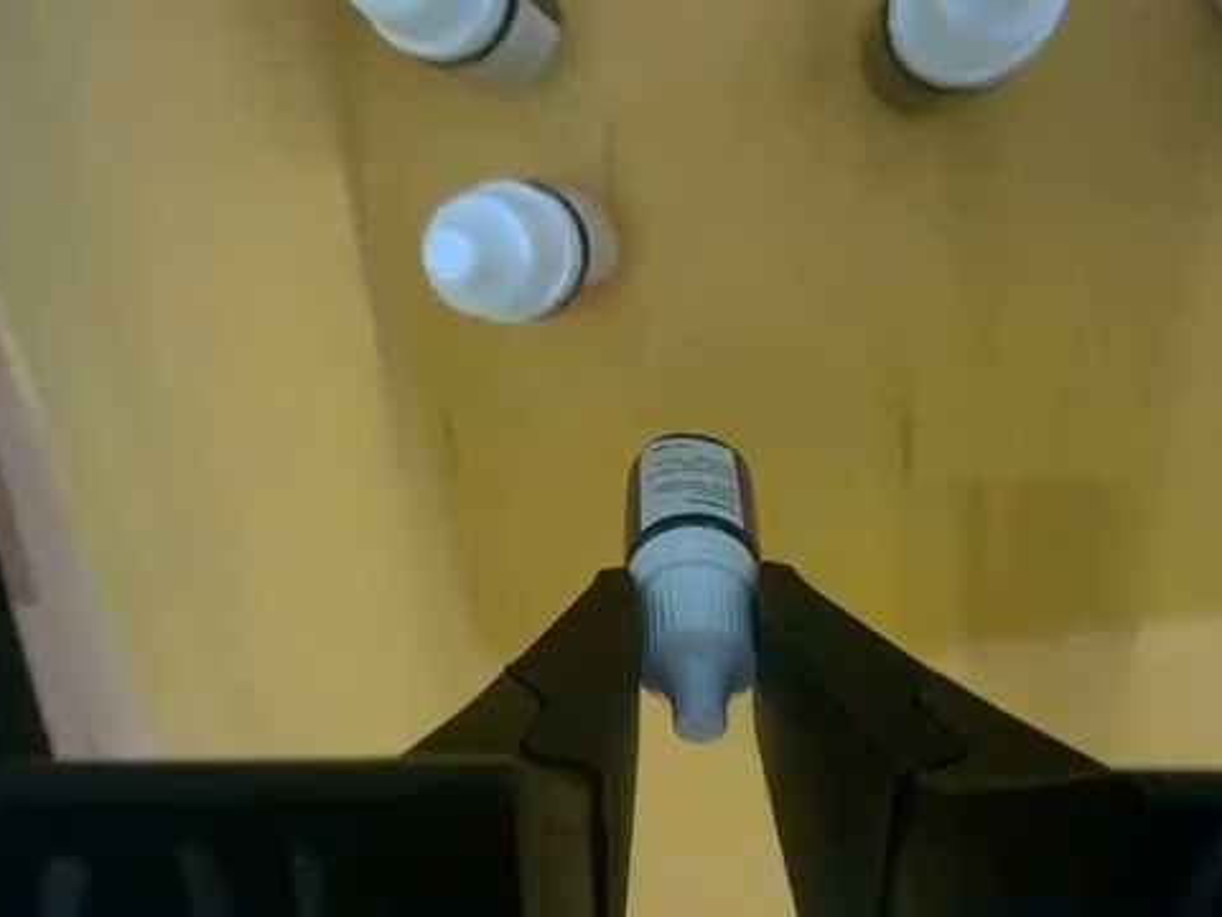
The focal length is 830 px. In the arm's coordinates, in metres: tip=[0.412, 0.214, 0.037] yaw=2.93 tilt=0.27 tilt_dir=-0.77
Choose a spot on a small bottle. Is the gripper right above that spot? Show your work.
Small bottle: pixel (691, 510)
Going straight down, the gripper lands at: (702, 610)
Offset right in the image: about -0.002 m
Offset up in the image: about 0.014 m
Image right, in the arm's axes = (cos(yaw), sin(yaw)) = (cos(2.93), sin(2.93)) = (-0.978, 0.210)
Image up, in the arm's axes = (-sin(yaw), cos(yaw)) = (-0.210, -0.978)
Move = offset right * image right + offset up * image up = -0.002 * (-0.978, 0.210) + 0.014 * (-0.210, -0.978) = (-0.001, -0.014) m
Target = tip + move = (0.412, 0.214) + (-0.001, -0.014) = (0.411, 0.200) m
Length of the move = sqrt((-0.001)^2 + (-0.014)^2) = 0.014 m
Lined up (within 0.02 m)? 0.014 < 0.02, so yes
